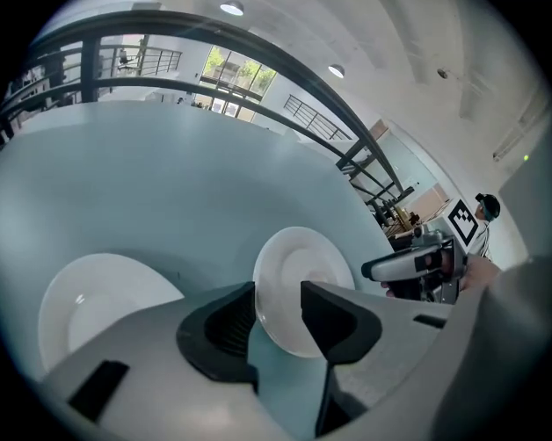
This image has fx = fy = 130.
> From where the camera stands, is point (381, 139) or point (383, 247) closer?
Point (383, 247) is closer.
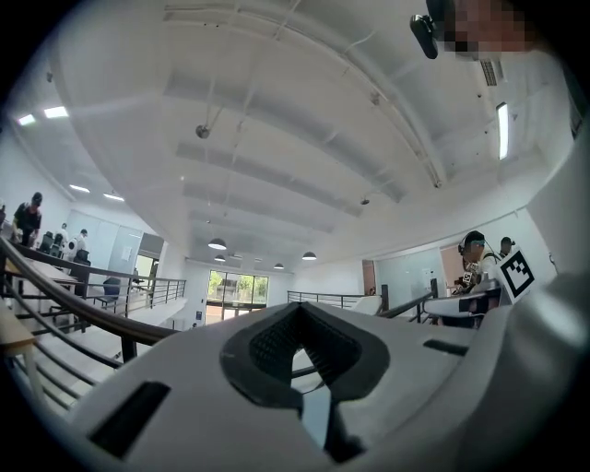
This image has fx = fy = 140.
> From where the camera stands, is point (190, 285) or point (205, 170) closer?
Point (205, 170) is closer.
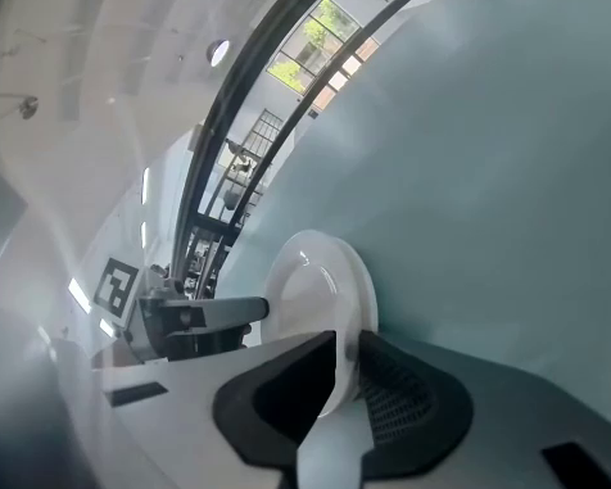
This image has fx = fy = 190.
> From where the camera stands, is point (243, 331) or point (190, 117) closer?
Point (243, 331) is closer.
